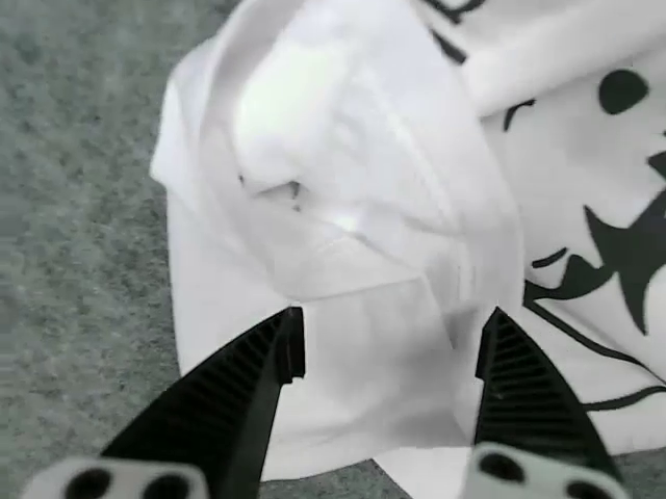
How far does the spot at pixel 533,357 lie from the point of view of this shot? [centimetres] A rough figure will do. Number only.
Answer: 10
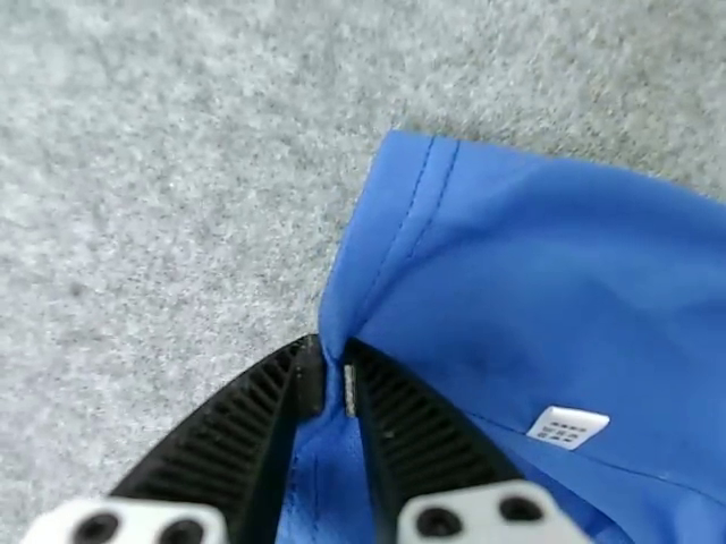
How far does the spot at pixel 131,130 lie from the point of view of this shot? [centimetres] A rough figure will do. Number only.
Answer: 12
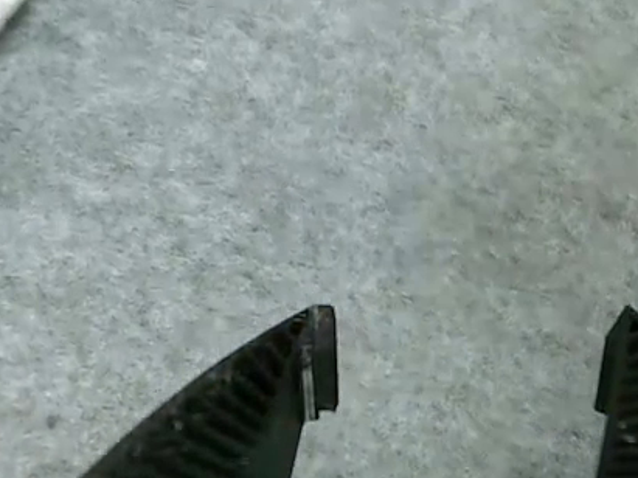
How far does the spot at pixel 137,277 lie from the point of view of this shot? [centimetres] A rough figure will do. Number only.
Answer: 21
